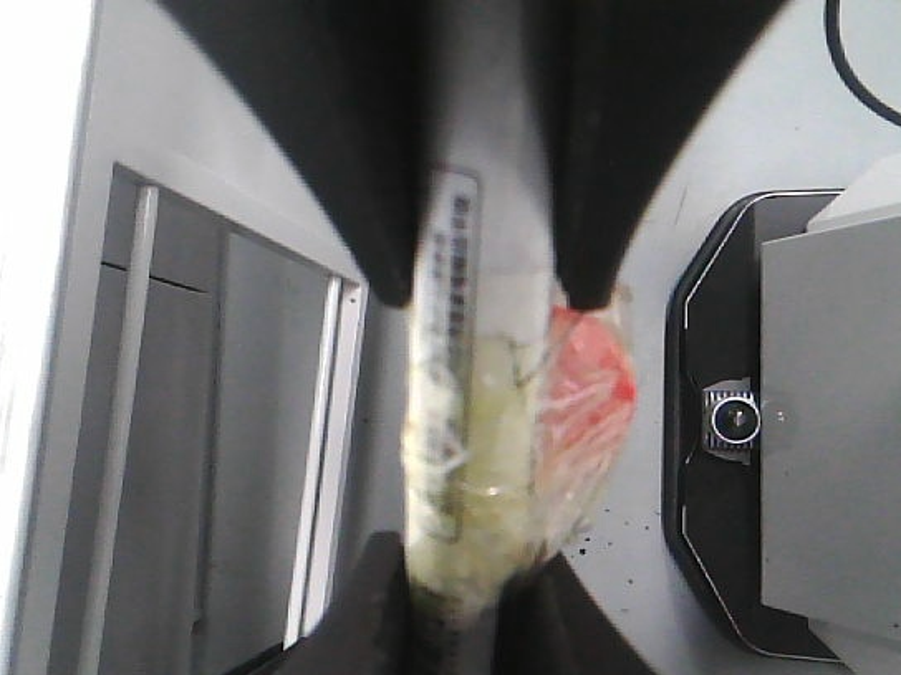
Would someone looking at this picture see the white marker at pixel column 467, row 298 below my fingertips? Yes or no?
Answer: no
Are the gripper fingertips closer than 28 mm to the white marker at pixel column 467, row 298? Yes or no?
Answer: no
